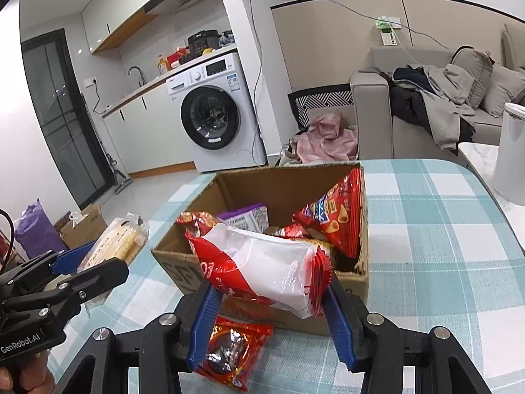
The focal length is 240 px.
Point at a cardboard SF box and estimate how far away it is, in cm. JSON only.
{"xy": [286, 189], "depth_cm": 33.8}
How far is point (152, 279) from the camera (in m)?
0.372
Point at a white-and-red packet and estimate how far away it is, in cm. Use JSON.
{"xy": [283, 274], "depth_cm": 10.1}
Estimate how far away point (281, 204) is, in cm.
35.7
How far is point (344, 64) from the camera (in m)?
2.008
